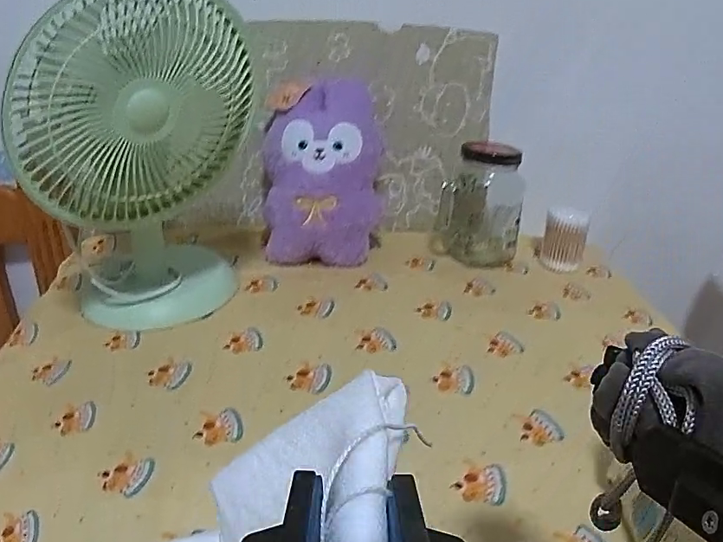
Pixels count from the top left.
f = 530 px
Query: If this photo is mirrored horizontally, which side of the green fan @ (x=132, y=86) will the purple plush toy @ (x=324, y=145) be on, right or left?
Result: Left.
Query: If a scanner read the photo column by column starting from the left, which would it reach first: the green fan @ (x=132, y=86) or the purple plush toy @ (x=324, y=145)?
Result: The green fan.
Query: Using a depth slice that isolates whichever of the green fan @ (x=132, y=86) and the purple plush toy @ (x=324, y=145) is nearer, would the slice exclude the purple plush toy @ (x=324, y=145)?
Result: Yes.
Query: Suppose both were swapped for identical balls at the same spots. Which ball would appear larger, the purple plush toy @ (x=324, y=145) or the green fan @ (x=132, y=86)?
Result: The green fan.
